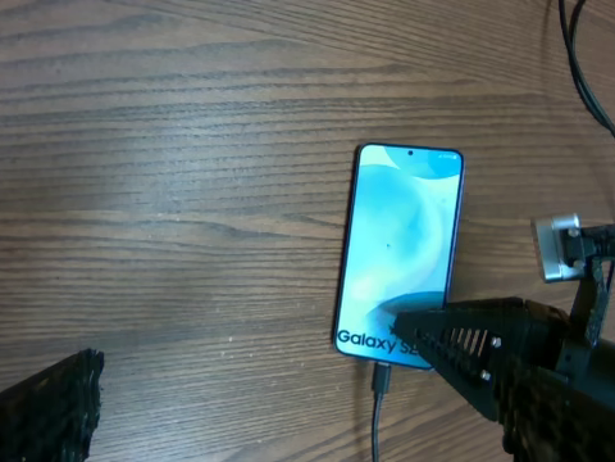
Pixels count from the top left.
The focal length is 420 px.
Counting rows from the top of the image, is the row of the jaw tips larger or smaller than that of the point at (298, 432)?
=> smaller
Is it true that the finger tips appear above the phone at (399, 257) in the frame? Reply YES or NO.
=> NO
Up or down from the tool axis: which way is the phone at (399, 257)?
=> down
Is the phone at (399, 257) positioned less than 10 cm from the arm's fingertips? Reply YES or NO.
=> NO
